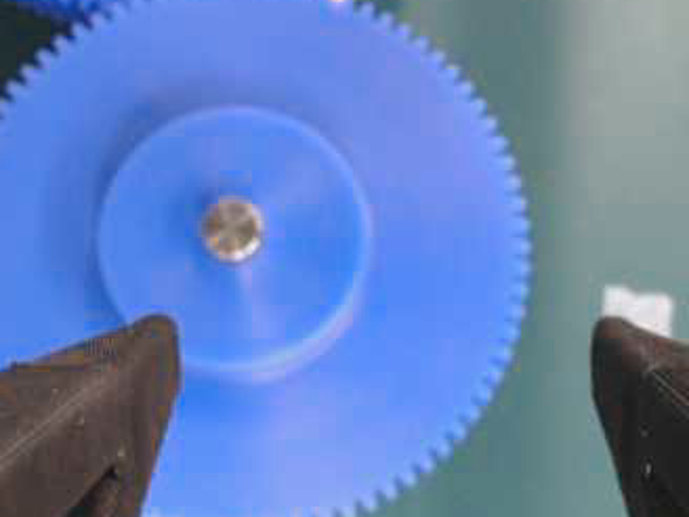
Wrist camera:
Is it the case that the spot at (557, 305) is closer to the camera than the spot at (55, 373)?
Answer:
Nope
Is it the case that the spot at (574, 200) is closer to the camera than the spot at (433, 230)?
Answer:
Nope
Quick sanity check: the spot at (278, 45) more than 63 cm out from the camera?
Answer:
Nope
Say the depth of the spot at (435, 301). In centimetres, please. Digits only.
Answer:
27.9
the camera and the spot at (74, 76) less than 40 cm apart?
Answer:
Yep
Any idea how far the spot at (278, 45) is from the spot at (435, 301)? In centimetres, please. Digits only.
Answer:
6.7
Estimate how far the spot at (433, 230) lies from the spot at (557, 305) in the physical scene. In centimetres, please. Digits only.
Answer:
7.3
